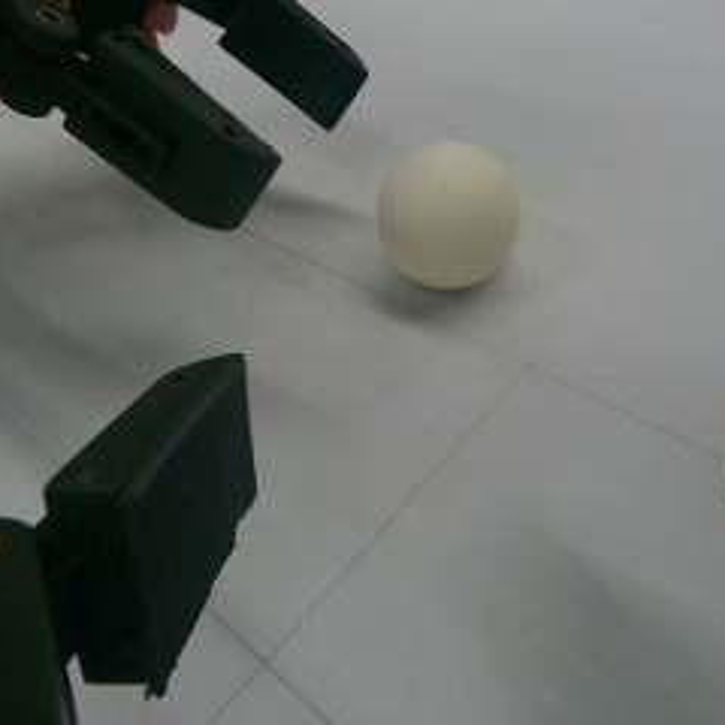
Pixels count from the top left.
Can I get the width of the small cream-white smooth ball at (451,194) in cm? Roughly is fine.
4 cm or so.
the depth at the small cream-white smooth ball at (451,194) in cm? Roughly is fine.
Roughly 17 cm from the viewpoint.
